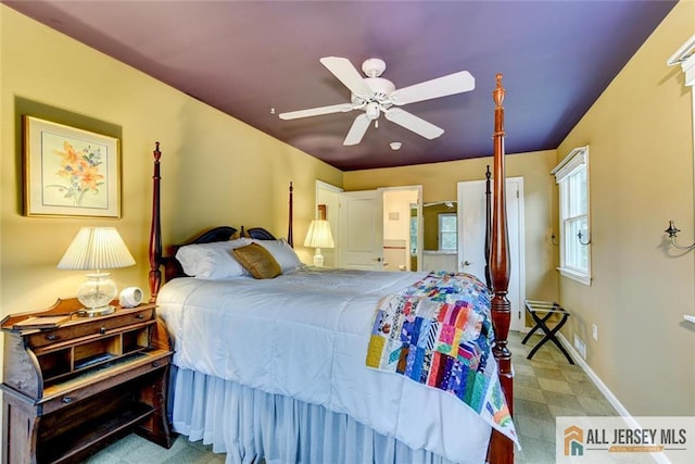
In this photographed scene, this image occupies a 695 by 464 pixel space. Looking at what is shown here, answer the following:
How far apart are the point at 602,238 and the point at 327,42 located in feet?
8.72

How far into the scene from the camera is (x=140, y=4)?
1.59 meters

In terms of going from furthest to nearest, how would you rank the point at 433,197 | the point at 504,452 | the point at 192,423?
1. the point at 433,197
2. the point at 192,423
3. the point at 504,452

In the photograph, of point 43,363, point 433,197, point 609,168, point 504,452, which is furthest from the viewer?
point 433,197

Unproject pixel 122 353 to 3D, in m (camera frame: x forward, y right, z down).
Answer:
(1.75, -1.30, 0.70)

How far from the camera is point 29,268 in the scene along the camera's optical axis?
5.59 ft

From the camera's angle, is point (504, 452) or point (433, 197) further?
point (433, 197)

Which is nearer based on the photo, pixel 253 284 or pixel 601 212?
pixel 253 284

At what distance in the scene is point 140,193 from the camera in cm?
227

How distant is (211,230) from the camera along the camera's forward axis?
2754mm

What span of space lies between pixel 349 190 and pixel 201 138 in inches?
121

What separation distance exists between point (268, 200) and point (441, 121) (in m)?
2.12

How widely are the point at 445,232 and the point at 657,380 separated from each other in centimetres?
310

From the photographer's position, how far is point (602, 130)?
8.42 ft

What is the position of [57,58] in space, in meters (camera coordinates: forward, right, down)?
(1.83, -1.74, -1.04)

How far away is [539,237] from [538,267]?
0.42m

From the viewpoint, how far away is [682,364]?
1.60 metres

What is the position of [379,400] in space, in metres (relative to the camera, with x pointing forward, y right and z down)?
(1.35, 0.14, 0.74)

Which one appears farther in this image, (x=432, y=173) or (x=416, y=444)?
(x=432, y=173)

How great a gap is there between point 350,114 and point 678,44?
2198mm

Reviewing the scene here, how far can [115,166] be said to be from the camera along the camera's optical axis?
209cm

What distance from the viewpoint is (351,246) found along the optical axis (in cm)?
525

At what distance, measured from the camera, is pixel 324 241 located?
163 inches
